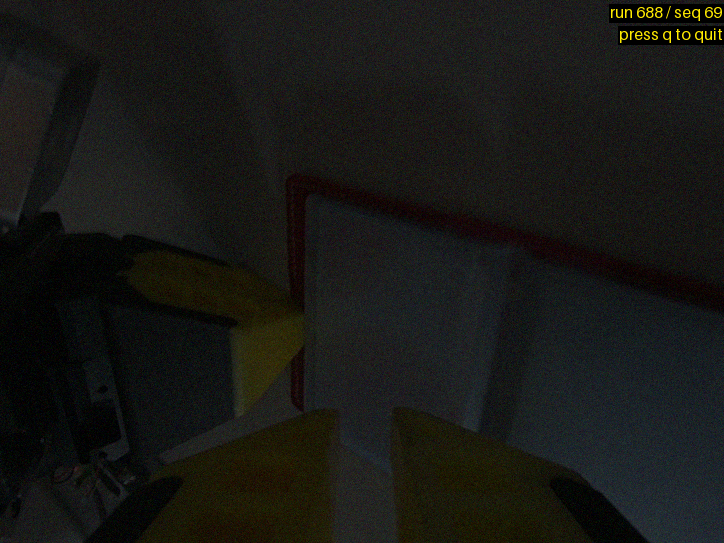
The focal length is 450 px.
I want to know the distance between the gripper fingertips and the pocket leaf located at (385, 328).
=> approx. 0.045m
